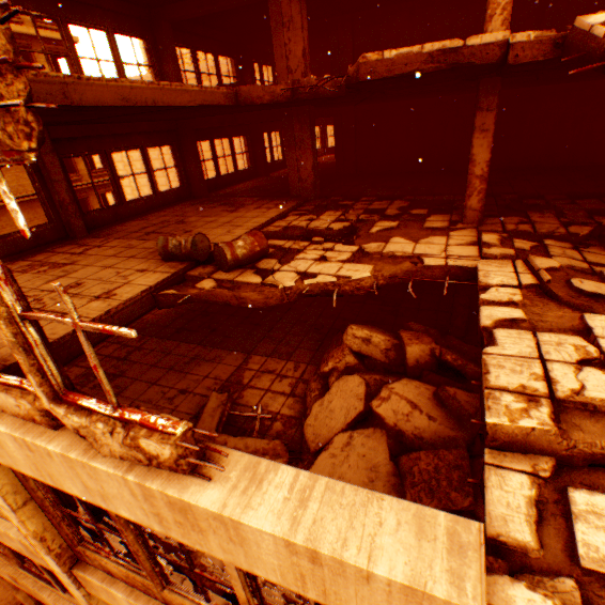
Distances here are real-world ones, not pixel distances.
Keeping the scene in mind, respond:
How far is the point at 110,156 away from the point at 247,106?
204 inches

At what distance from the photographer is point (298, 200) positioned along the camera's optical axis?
1126 cm

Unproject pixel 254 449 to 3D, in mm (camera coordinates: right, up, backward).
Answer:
(-789, -2482, -5817)

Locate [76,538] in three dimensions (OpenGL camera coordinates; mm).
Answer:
(-3007, -3149, -4704)

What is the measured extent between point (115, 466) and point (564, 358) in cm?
413

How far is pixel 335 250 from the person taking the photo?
6833 mm

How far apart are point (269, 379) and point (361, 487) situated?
5934 millimetres

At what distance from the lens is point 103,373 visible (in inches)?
95.8

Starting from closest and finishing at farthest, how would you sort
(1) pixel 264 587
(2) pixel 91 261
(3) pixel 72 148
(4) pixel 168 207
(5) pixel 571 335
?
(5) pixel 571 335
(1) pixel 264 587
(2) pixel 91 261
(3) pixel 72 148
(4) pixel 168 207

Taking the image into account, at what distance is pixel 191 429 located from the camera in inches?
95.6

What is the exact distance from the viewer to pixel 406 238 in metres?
7.14

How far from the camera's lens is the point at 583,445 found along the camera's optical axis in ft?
8.55

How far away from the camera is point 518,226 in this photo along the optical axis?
7.04 metres

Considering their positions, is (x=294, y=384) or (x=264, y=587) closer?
(x=264, y=587)

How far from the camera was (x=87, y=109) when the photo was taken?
5.07 m

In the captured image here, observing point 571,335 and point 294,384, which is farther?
point 294,384

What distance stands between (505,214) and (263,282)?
636 centimetres

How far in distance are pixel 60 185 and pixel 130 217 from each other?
2254 millimetres

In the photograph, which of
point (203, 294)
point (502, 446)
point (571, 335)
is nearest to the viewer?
point (502, 446)

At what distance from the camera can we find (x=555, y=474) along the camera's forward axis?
2631 millimetres

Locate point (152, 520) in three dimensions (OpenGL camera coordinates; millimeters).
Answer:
(-1178, -1718, -2754)

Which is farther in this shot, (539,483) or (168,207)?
(168,207)

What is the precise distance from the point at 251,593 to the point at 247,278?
13.9ft
